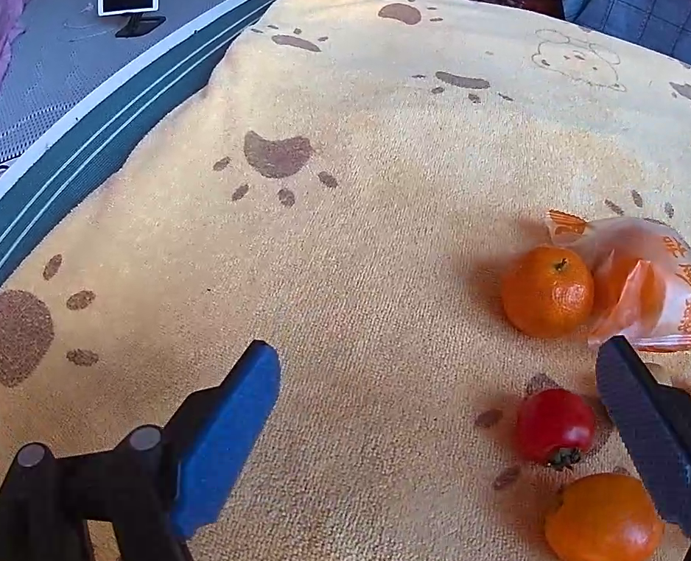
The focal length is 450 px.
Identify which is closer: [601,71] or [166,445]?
[166,445]

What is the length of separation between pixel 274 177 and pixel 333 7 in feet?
0.868

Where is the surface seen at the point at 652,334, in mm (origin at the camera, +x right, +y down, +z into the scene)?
(119, 26, 150)

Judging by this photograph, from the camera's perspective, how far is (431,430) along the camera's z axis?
0.527ft

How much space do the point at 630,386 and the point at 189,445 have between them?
0.094 metres

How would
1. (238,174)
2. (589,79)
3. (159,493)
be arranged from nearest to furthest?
1. (159,493)
2. (238,174)
3. (589,79)

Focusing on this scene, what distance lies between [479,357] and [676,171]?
0.771 feet

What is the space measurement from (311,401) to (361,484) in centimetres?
3.6

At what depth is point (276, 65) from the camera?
30.3 cm

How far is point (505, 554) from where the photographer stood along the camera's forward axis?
0.130 m

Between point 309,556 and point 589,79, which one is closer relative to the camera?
point 309,556

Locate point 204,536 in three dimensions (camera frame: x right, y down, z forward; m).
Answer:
(-0.051, 0.086, 0.130)

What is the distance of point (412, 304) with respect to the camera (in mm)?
195

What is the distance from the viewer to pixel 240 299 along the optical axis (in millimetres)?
192

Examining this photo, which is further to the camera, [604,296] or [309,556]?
[604,296]

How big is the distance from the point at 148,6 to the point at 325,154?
4.167 feet

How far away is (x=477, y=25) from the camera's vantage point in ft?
1.266

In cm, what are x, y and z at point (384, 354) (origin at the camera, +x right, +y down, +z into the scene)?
(1.5, 3.0, 18.0)

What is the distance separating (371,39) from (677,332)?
0.336 m

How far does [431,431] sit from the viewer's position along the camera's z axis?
160mm

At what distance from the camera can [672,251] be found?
0.158 metres

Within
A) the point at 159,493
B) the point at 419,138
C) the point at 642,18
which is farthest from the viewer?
the point at 642,18

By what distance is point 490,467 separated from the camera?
0.497 feet
